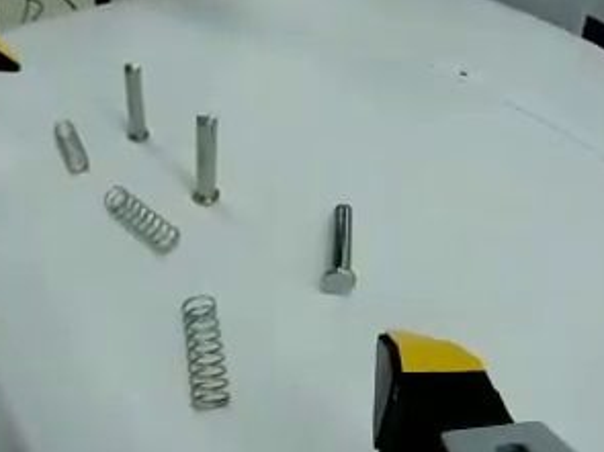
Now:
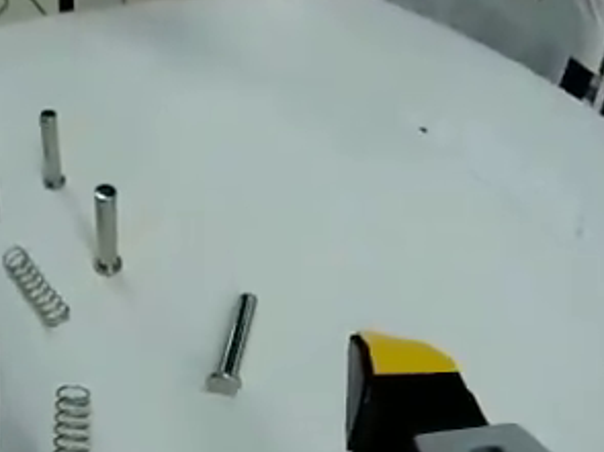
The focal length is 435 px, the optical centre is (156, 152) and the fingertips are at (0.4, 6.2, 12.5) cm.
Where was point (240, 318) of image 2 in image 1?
[341, 225]
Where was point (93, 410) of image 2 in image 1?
[218, 319]
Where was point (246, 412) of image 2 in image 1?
[362, 306]
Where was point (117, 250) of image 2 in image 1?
[215, 181]
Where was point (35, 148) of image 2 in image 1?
[117, 105]
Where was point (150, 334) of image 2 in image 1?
[259, 249]
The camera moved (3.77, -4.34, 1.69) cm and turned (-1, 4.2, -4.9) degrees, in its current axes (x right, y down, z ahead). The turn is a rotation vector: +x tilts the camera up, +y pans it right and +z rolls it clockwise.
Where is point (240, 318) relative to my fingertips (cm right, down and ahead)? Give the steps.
In image 1: (341, 225)
Lens distortion: large, but it has little effect on this depth
Corrected for the turn = (341, 225) rotated by (1, -4.2, 4.9) degrees = (298, 229)
Parallax in y = 229 - 318 = -89 px
Pixels from centre = 229 - 152 = 77 px
Depth = (focal length × move down - pixels from centre × move ahead) / parallax = (435 × (-4.34) - 77 × 1.69) / (-89) = (-1887.9 - 130.13) / (-89) = -2018.03 / (-89) = 22.7 cm
Right of the camera ≈ 4.7 cm
Down from the camera ≈ 9.3 cm
Offset = (right, down, depth) - fingertips = (4.7, 9.3, 22.7) - (0.4, 6.2, 12.5) = (4.3, 3.1, 10.2) cm
Would closing now pinch that exact spot? no
